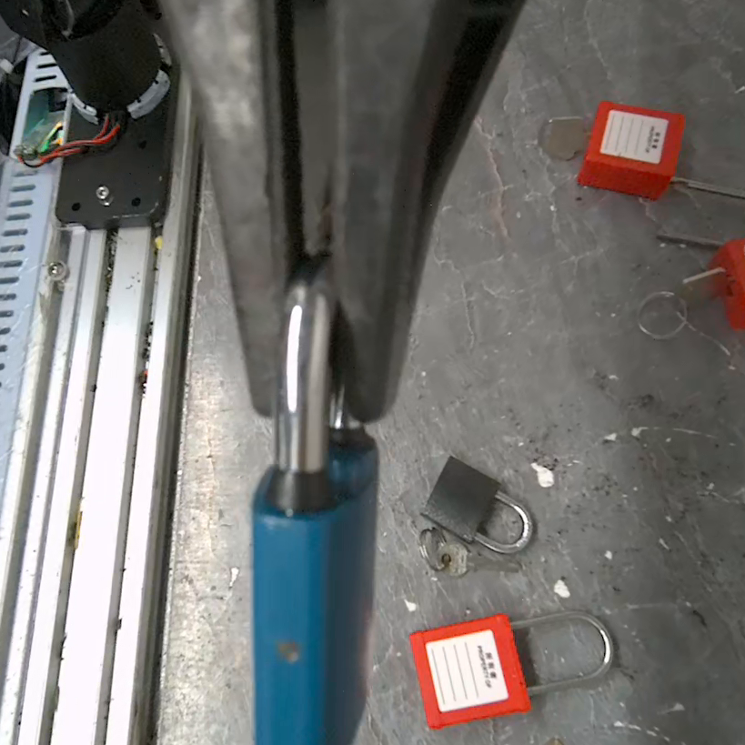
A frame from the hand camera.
If sunlight bounced off a mirror at the black padlock at (463, 498) and landed on the blue padlock at (317, 486), which way in the frame would the reflected light travel, right or left? Left
Which would a lidar pulse from the camera bounce back from sooner: the blue padlock at (317, 486) or the black padlock at (463, 498)? The blue padlock
Suppose the black padlock at (463, 498) is rotated so it points at the blue padlock at (317, 486). Does it then point right or left in the camera's view? Left
